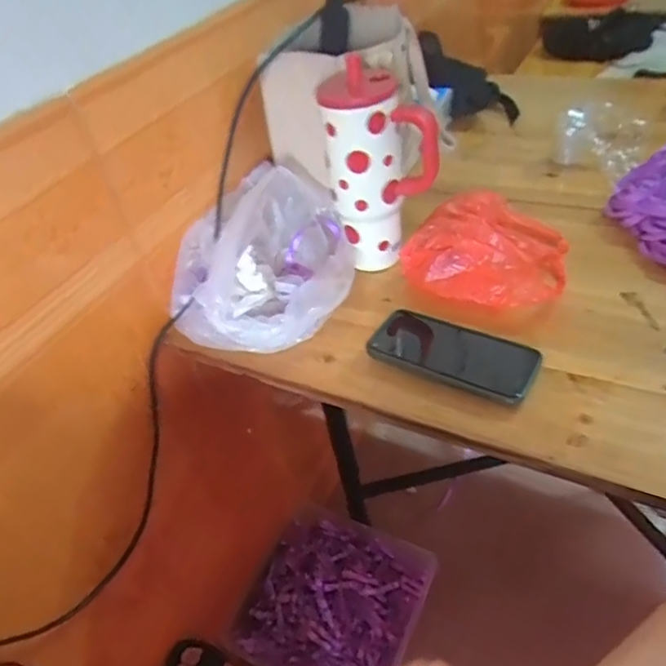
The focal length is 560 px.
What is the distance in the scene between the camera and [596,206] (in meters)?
0.733

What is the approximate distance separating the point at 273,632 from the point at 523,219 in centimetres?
82.2

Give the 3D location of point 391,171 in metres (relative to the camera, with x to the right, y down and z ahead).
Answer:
(0.063, -0.175, 0.604)

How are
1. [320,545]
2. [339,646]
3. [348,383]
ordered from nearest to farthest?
[348,383] < [339,646] < [320,545]

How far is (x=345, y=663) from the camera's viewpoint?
36.28 inches

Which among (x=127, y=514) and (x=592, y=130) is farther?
(x=592, y=130)

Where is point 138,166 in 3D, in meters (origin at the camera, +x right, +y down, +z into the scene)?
(-0.210, -0.179, 0.602)

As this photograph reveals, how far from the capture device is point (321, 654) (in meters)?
0.925

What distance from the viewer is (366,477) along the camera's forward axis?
110.3 centimetres

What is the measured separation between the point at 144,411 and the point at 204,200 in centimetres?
26.7

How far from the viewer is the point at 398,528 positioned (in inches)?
50.58

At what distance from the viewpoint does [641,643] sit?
334 mm

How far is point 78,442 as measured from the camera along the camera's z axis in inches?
23.75

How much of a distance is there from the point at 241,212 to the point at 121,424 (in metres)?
0.284

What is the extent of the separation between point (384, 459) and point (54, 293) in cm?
69.6

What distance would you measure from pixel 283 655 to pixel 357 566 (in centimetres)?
19.7

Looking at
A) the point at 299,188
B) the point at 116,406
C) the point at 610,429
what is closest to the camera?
the point at 610,429

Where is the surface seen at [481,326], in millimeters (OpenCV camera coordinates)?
(157, -7, 589)

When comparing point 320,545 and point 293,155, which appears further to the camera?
point 320,545

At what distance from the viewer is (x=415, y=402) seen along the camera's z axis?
1.759 feet

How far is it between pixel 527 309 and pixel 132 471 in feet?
1.604

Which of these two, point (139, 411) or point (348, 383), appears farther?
point (139, 411)

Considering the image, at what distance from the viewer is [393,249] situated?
2.203ft
